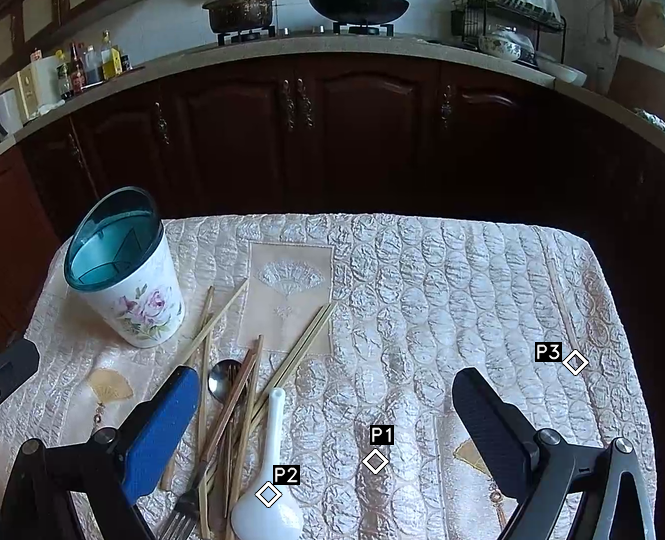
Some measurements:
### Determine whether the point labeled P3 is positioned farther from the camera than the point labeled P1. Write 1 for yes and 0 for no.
1

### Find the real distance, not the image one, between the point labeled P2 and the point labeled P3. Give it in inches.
Roughly 14.4 inches.

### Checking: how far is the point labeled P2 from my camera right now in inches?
Roughly 7.8 inches.

